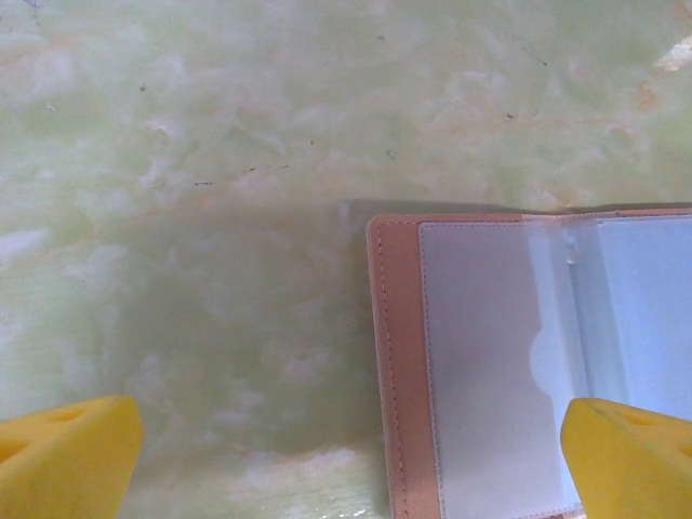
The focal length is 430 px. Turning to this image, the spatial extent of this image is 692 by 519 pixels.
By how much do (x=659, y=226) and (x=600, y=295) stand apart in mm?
39

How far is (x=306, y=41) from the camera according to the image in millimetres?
160

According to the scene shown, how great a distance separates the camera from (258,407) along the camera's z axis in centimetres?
13.7

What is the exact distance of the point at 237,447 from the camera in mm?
134

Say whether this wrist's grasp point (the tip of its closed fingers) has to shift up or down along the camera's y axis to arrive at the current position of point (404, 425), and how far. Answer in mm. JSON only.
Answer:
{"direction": "down", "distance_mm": 26}

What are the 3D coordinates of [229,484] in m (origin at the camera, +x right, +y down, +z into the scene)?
(-0.036, 0.071, 0.132)

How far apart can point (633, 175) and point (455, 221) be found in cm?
8.2

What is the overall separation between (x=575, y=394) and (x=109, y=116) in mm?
191

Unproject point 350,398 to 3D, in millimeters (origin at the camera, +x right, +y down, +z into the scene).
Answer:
(2, 46, 142)

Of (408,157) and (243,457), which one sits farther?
(408,157)

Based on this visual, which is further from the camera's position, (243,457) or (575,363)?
(575,363)

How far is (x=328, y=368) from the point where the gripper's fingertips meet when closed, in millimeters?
48

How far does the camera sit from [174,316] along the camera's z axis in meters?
0.137

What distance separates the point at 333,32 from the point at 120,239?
0.109 meters

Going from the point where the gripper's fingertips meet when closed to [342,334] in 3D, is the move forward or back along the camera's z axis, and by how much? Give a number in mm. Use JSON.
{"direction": "forward", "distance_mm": 49}

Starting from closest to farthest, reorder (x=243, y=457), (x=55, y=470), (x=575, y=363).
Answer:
(x=55, y=470), (x=243, y=457), (x=575, y=363)

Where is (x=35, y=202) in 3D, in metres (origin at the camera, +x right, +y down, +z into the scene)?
(-0.101, -0.018, 0.136)

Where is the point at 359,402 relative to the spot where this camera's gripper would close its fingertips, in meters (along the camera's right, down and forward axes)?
(0.003, 0.018, 0.047)

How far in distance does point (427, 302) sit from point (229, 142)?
0.089 m

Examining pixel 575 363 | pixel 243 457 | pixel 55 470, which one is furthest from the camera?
pixel 575 363

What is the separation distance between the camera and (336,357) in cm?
14.3

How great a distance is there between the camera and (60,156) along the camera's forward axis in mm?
140

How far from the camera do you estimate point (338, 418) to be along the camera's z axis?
140 millimetres

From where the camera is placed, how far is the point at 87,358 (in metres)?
0.131

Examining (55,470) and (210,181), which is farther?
(210,181)

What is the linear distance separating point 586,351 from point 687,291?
49mm

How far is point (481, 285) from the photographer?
0.150m
